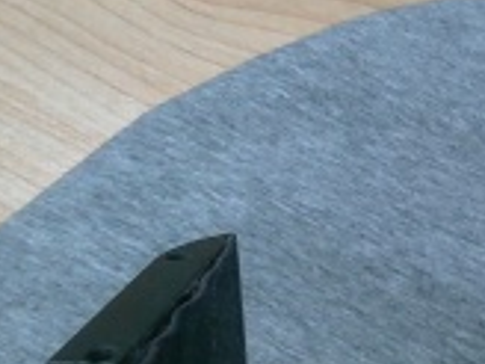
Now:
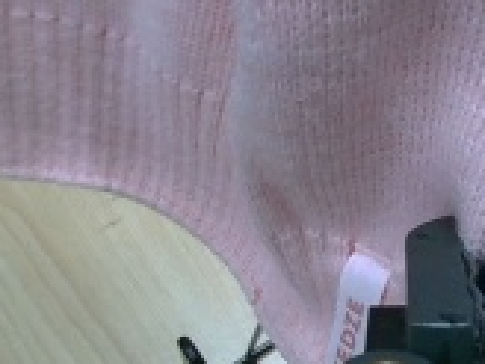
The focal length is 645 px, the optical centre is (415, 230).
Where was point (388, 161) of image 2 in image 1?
out of view
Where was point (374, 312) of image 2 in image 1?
moved
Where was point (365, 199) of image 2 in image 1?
out of view
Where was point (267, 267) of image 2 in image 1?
out of view
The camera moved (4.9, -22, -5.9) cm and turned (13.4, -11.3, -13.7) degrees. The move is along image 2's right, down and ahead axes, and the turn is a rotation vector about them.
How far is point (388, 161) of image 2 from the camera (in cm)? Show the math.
In image 1: out of view, so can't triangulate
Depth by eye ≈ 12.8 cm
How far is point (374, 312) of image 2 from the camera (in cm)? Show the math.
In image 1: it moved, so can't triangulate
Depth by eye ≈ 9.6 cm
